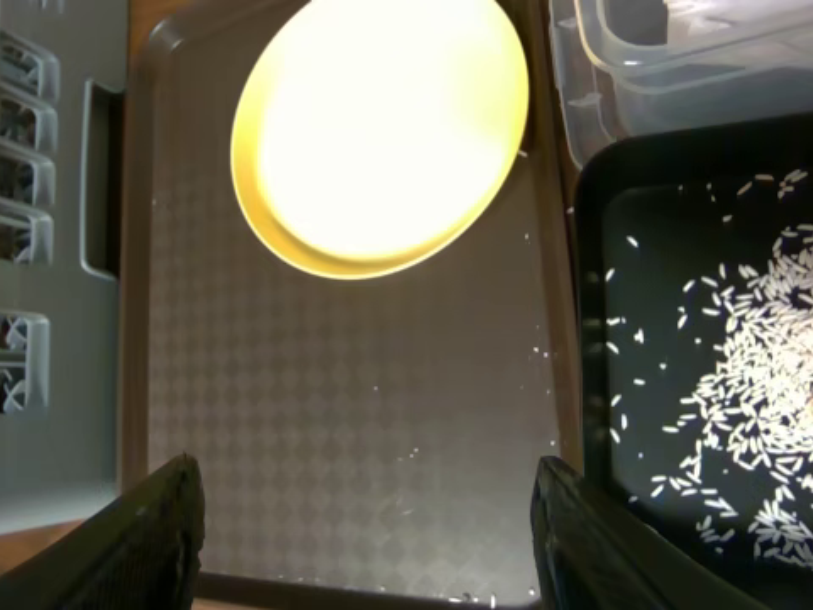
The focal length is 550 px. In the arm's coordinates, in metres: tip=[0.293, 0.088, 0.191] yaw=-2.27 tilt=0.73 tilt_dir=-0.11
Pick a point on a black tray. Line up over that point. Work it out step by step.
Black tray: at (634, 204)
Going straight down, the gripper lands at: (540, 431)
Gap right in the picture ≈ 0.048 m
Gap up in the picture ≈ 0.109 m
Picture right, in the arm's axes = (cos(yaw), sin(yaw)) = (cos(-2.27), sin(-2.27)) = (-0.644, -0.765)
Picture up, in the arm's axes = (-sin(yaw), cos(yaw)) = (0.765, -0.644)
Move = gap right × picture right + gap up × picture up = 0.048 × (-0.644, -0.765) + 0.109 × (0.765, -0.644) = (0.052, -0.107) m
Target = tip + move = (0.293, 0.088) + (0.052, -0.107) = (0.345, -0.019) m
Distance to move = √(0.052² + (-0.107)²) = 0.119 m
Lined up already (within 0.02 m)? 0.119 ≥ 0.02, so no
